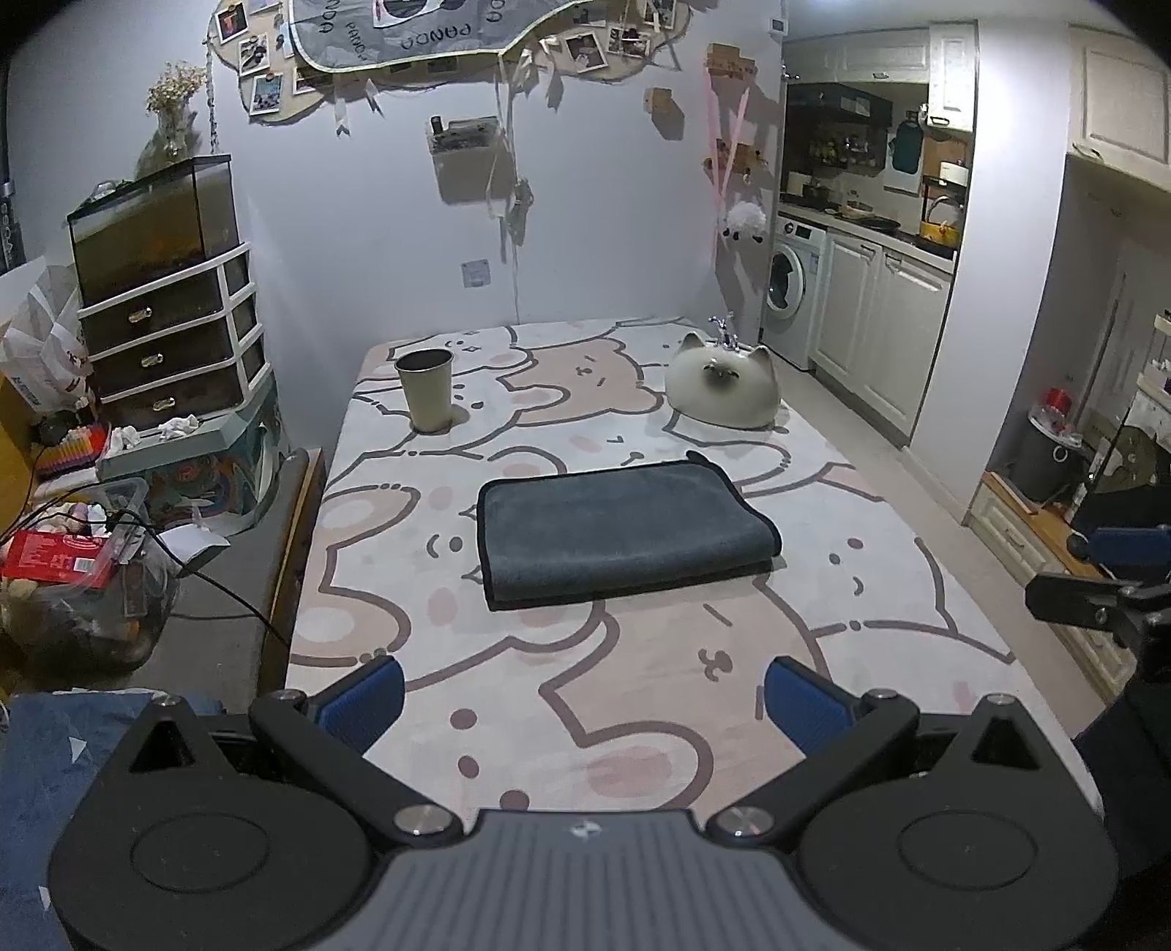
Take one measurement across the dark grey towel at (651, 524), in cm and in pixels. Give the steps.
Physical size ≈ 30.2 cm
Edges: (478, 550), (755, 509)
Apparent size = √((755 - 478)² + (550 - 509)²) = 280 px
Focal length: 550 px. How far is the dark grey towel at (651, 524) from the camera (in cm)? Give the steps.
Distance from the camera = focal length · physical size / apparent size = 550 · 30.2 / 280 = 59.3 cm
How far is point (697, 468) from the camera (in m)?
0.677
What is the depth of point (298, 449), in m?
1.173
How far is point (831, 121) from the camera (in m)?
2.368
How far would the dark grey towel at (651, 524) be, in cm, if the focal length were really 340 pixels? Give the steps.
Distance from the camera = focal length · physical size / apparent size = 340 · 30.2 / 280 = 36.7 cm
